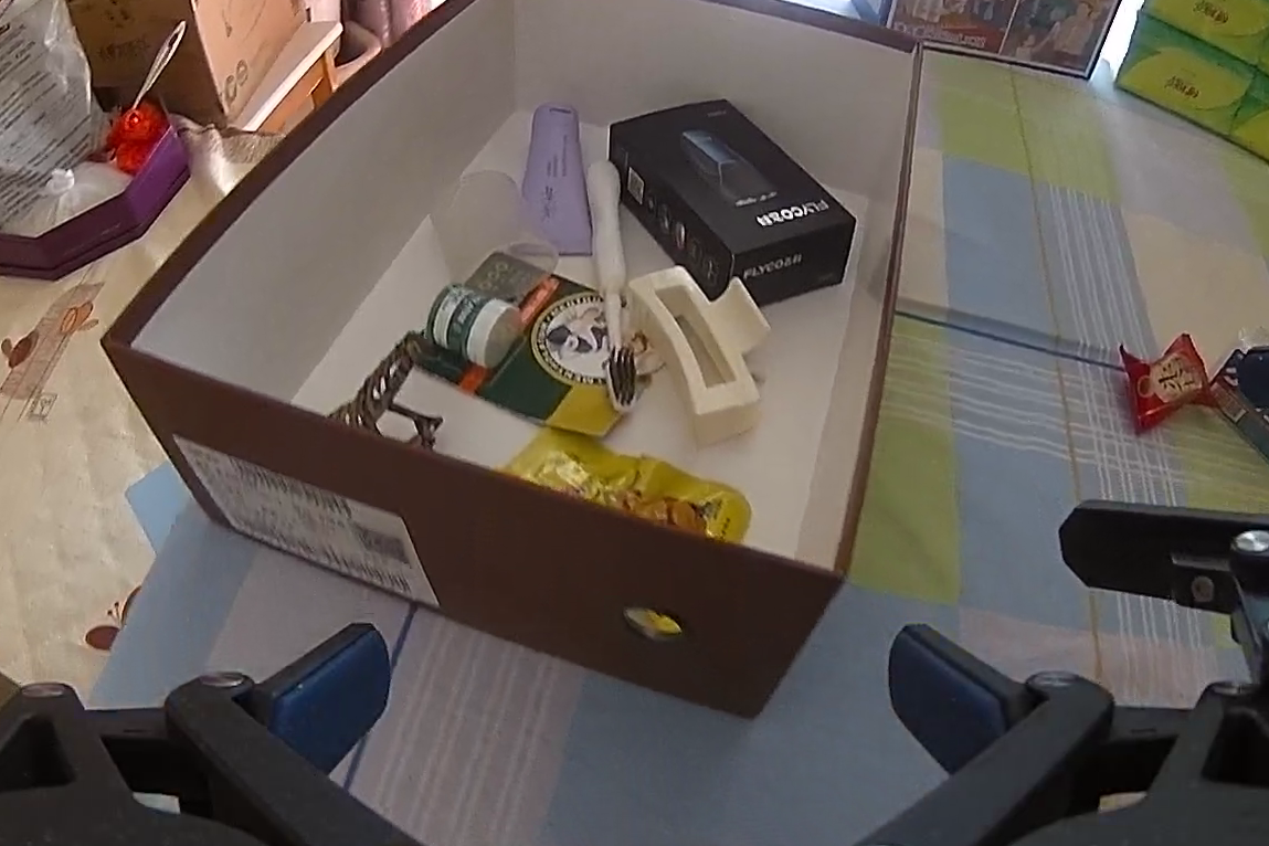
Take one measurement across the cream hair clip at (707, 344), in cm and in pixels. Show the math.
Actual span ~ 5.0 cm
Endpoints: (666, 367), (764, 313)
Apparent span = sqrt((764 - 666)**2 + (367 - 313)**2) = 112 px
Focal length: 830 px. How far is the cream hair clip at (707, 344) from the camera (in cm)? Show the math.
Depth = focal length * actual span / apparent span = 830 * 5.0 / 112 = 37.1 cm
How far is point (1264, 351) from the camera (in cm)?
19.7
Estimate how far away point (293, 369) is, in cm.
35.7
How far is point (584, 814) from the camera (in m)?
0.270
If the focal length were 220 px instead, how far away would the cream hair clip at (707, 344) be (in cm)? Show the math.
Depth = focal length * actual span / apparent span = 220 * 5.0 / 112 = 9.8 cm
